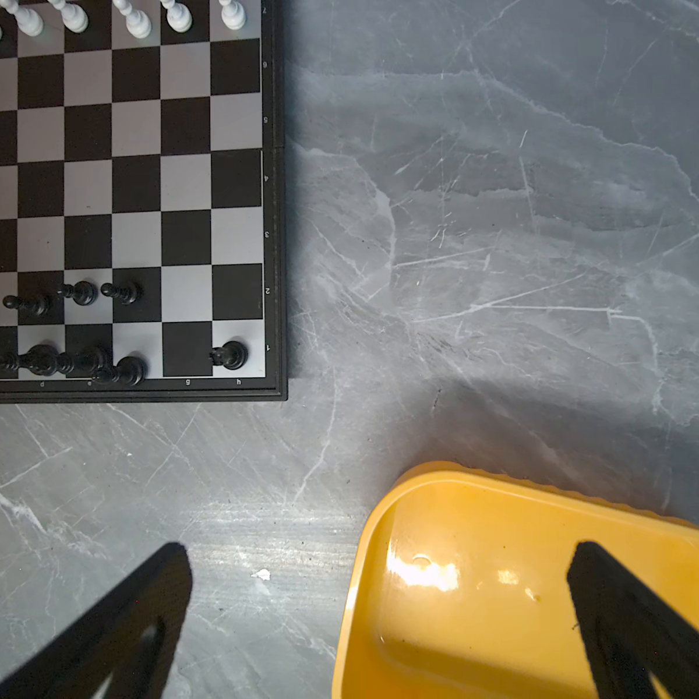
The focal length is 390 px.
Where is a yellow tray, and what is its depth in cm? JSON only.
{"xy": [459, 613], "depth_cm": 26.5}
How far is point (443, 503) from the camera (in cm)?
26.7
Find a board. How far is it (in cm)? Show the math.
Location: (63, 156)
Opposite edges: (73, 32), (75, 401)
Size in pixels = √((75 − 73)² + (401 − 32)²) = 369 px
Actual size ≈ 24.4 cm
Depth = focal length × actual size ÷ size in pixels = 390 × 24.4 ÷ 369 = 25.8 cm
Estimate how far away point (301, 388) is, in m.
0.28
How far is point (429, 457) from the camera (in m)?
0.27
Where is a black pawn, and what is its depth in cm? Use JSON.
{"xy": [125, 292], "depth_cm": 26.0}
